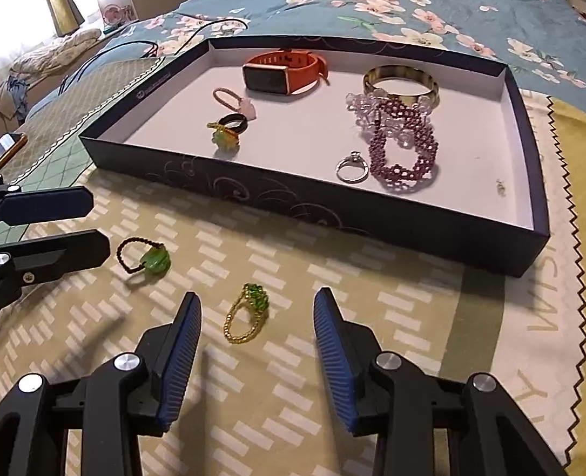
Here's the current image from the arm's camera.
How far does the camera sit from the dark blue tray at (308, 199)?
152 mm.

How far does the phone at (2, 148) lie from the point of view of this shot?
280 mm.

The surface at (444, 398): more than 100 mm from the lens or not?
No.

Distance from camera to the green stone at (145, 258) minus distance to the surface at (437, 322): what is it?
29 mm.

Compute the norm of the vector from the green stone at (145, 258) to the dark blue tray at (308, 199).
86 mm.

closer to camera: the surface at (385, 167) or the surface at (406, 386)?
The surface at (406, 386).

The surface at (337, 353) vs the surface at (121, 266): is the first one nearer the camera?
Yes.

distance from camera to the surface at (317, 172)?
188 mm.

